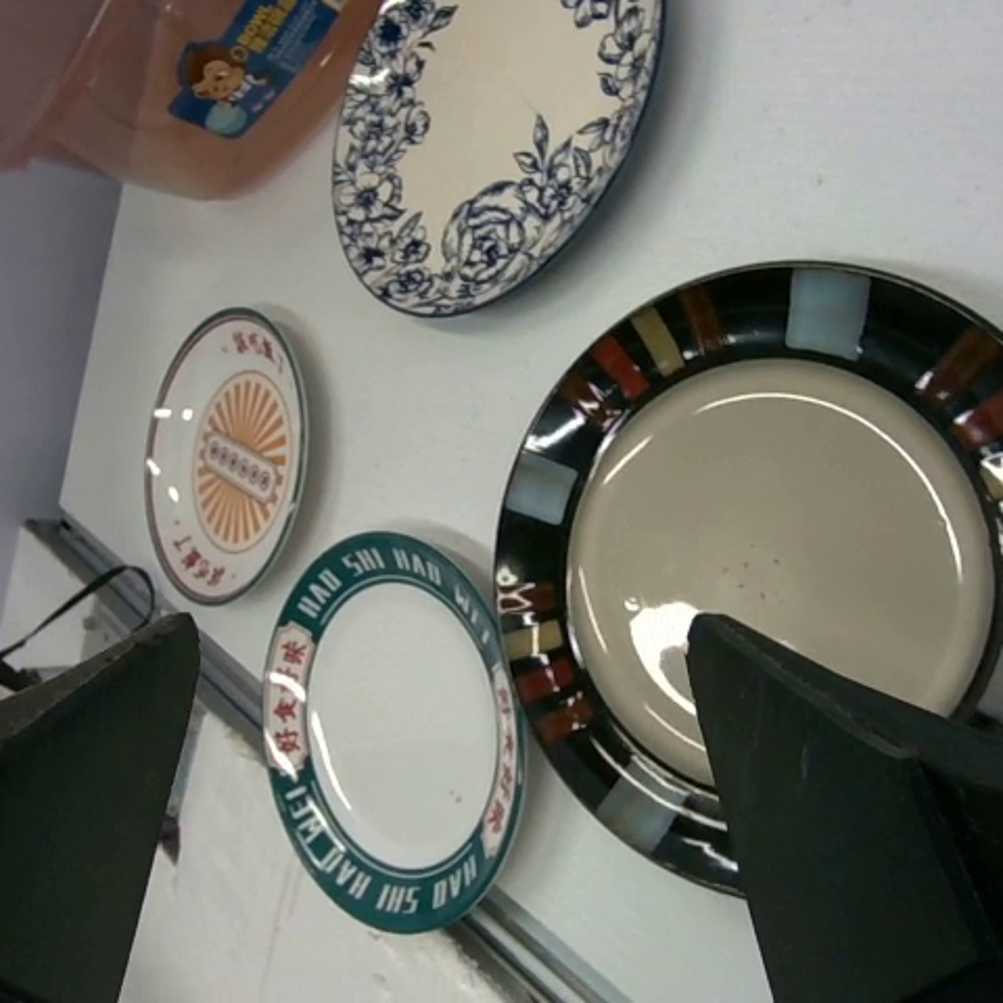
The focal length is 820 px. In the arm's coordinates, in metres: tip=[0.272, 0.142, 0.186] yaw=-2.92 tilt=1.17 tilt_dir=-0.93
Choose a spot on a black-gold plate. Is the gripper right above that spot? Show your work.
Black-gold plate: pixel (914, 343)
Spot straight below the gripper: (827, 631)
Error right in the picture ≈ 0.041 m
Error up in the picture ≈ 0.090 m
Picture right, in the arm's axes = (cos(yaw), sin(yaw)) = (cos(-2.92), sin(-2.92)) = (-0.976, -0.220)
Picture up, in the arm's axes = (-sin(yaw), cos(yaw)) = (0.220, -0.976)
Move = error right × picture right + error up × picture up = 0.041 × (-0.976, -0.220) + 0.090 × (0.220, -0.976) = (-0.020, -0.097) m
New position = tip + move = (0.272, 0.142) + (-0.020, -0.097) = (0.252, 0.045) m
Distance to move = √((-0.020)² + (-0.097)²) = 0.099 m
Lined up (within 0.02 m)? 0.099 ≥ 0.02, so no
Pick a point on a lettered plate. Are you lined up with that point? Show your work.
Lettered plate: pixel (389, 709)
Spot straight below the gripper: (827, 631)
Error right in the picture ≈ -0.231 m
Error up in the picture ≈ -0.037 m
Picture right, in the arm's axes = (cos(yaw), sin(yaw)) = (cos(-2.92), sin(-2.92)) = (-0.976, -0.220)
Picture up, in the arm's axes = (-sin(yaw), cos(yaw)) = (0.220, -0.976)
Move = error right × picture right + error up × picture up = -0.231 × (-0.976, -0.220) + (-0.037) × (0.220, -0.976) = (0.217, 0.087) m
New position = tip + move = (0.272, 0.142) + (0.217, 0.087) = (0.489, 0.229) m
Distance to move = √(0.217² + 0.087²) = 0.234 m
Lined up (within 0.02 m)? 0.234 ≥ 0.02, so no
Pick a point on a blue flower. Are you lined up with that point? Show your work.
Blue flower: pixel (492, 230)
Spot straight below the gripper: (827, 631)
Error right in the picture ≈ -0.143 m
Error up in the picture ≈ 0.200 m
Picture right, in the arm's axes = (cos(yaw), sin(yaw)) = (cos(-2.92), sin(-2.92)) = (-0.976, -0.220)
Picture up, in the arm's axes = (-sin(yaw), cos(yaw)) = (0.220, -0.976)
Move = error right × picture right + error up × picture up = -0.143 × (-0.976, -0.220) + 0.200 × (0.220, -0.976) = (0.184, -0.164) m
New position = tip + move = (0.272, 0.142) + (0.184, -0.164) = (0.456, -0.022) m
Distance to move = √(0.184² + (-0.164)²) = 0.246 m
Lined up (within 0.02 m)? 0.246 ≥ 0.02, so no
